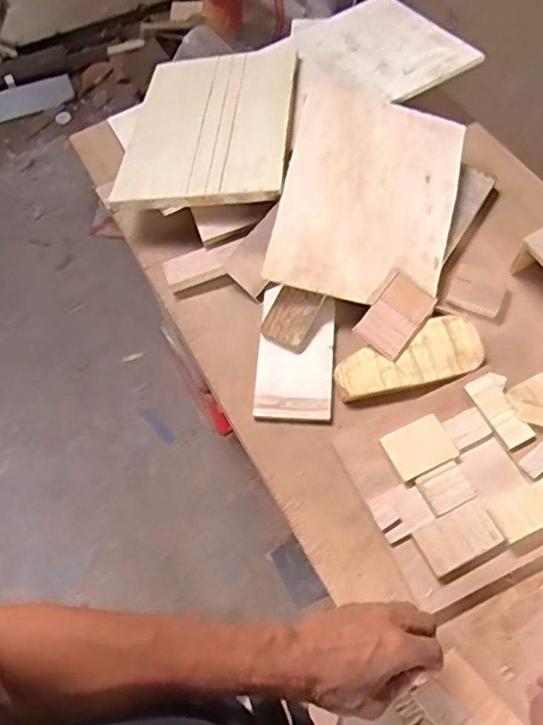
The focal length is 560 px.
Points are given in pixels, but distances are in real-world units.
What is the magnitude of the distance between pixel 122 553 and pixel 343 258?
1034 millimetres

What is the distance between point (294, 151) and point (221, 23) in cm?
90.3

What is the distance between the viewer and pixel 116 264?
168.9 cm

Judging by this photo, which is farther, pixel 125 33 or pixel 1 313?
pixel 125 33

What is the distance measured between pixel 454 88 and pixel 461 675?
0.998 meters

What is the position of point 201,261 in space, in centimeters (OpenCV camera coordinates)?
(-9.0, -13.1, 72.4)

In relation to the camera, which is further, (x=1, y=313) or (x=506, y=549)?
(x=1, y=313)

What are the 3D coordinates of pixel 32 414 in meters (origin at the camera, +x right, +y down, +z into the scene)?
(-0.641, 0.138, 1.503)

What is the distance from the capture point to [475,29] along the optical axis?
1074 mm

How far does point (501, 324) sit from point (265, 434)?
1.007ft

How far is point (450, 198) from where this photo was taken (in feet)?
2.304

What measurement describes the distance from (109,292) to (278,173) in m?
1.095

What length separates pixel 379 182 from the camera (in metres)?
0.696

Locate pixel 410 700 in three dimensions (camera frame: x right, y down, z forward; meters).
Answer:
(0.127, 0.309, 0.514)

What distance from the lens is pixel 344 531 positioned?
581mm

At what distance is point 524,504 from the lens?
55.4 cm

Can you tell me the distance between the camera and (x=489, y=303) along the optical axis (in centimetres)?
66.2

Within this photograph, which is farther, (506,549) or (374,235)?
(374,235)

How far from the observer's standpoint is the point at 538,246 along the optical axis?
25.18 inches

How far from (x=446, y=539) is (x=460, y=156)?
47.6cm

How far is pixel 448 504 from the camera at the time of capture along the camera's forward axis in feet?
1.839

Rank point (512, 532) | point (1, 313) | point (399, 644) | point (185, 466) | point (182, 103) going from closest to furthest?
point (399, 644) < point (512, 532) < point (182, 103) < point (185, 466) < point (1, 313)

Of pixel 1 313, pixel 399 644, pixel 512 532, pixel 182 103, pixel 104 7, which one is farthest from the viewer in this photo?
pixel 104 7
